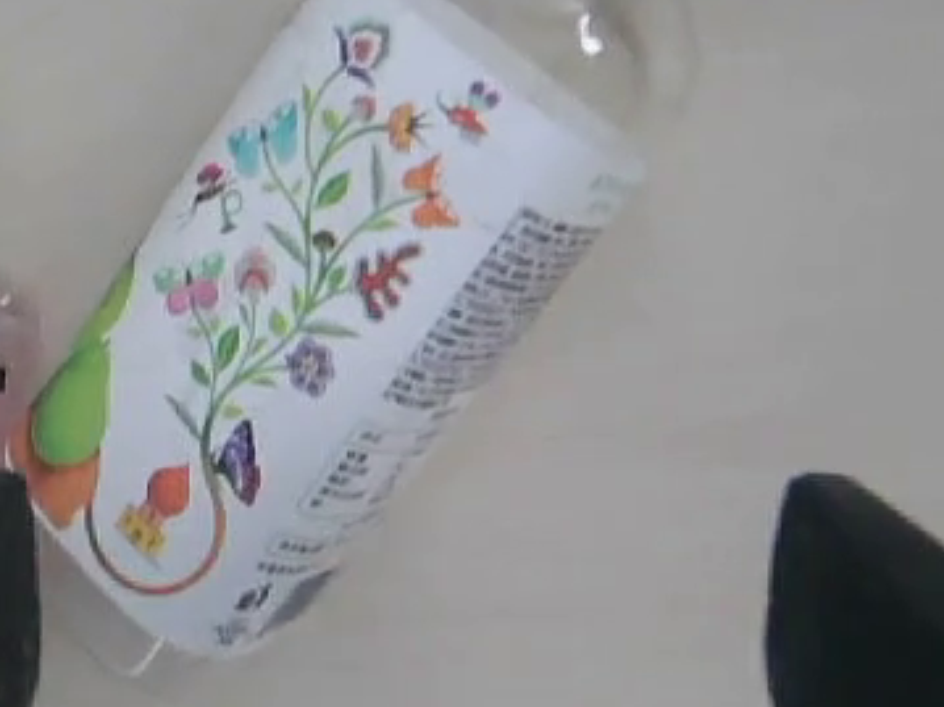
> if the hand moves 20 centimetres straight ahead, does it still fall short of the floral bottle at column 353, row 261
No
